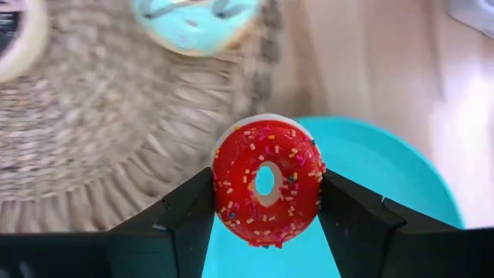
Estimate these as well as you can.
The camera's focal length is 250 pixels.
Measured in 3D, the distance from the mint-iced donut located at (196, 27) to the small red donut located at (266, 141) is 0.099 m.
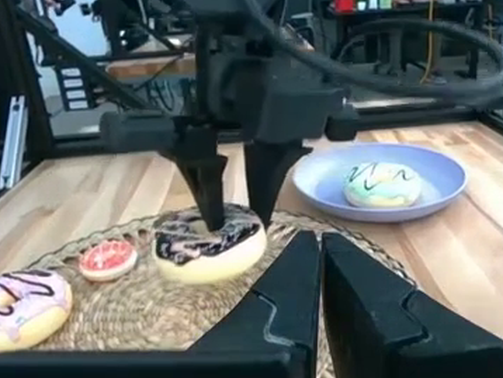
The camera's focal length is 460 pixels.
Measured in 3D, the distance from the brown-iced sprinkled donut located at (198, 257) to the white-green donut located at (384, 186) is 0.248 m.
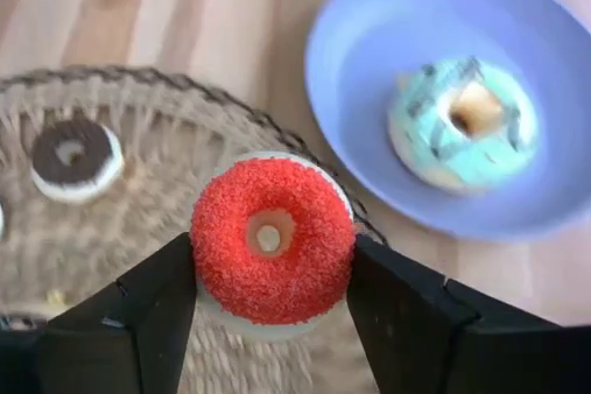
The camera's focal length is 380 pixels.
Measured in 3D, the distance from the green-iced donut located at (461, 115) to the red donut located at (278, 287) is 0.191 m.
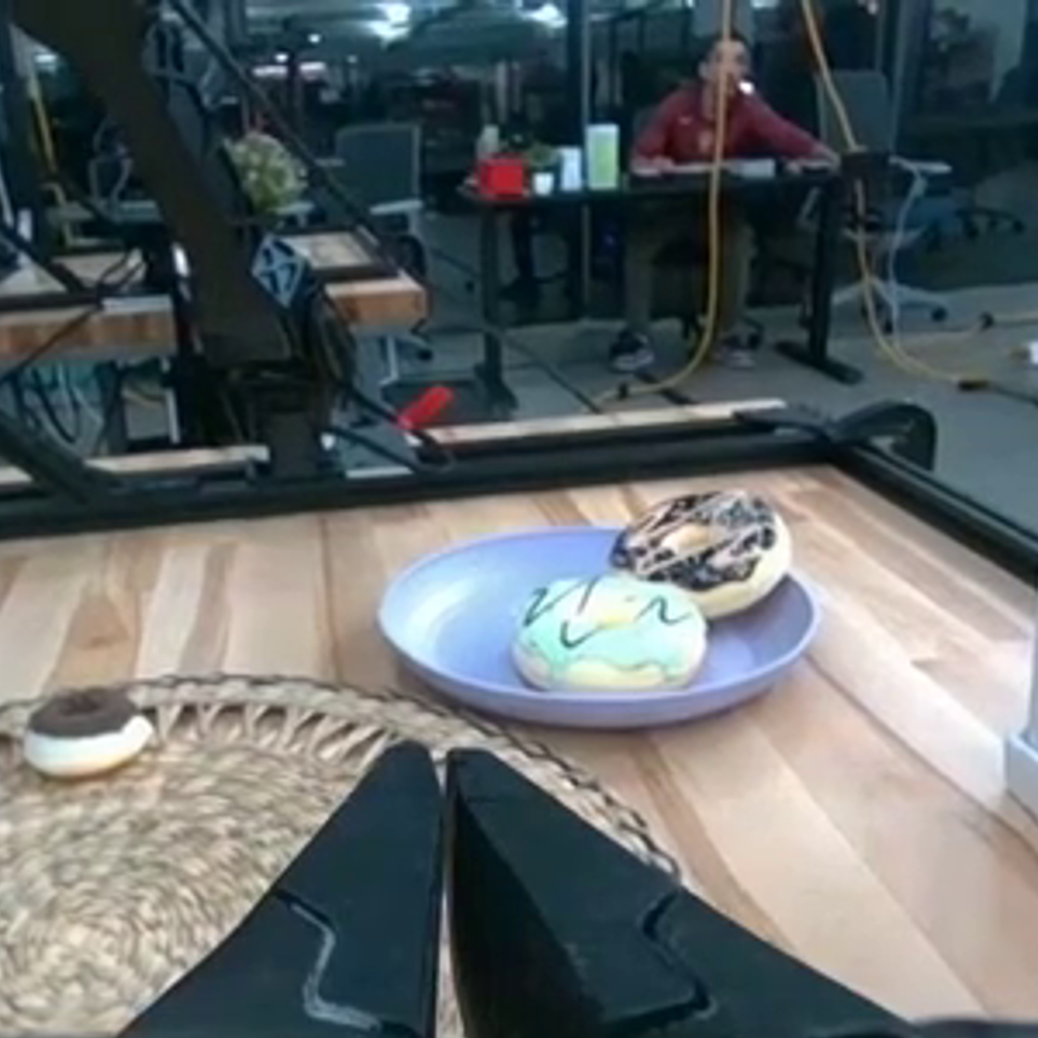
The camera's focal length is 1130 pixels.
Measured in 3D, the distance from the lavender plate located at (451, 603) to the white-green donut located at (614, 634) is 0.118 m.
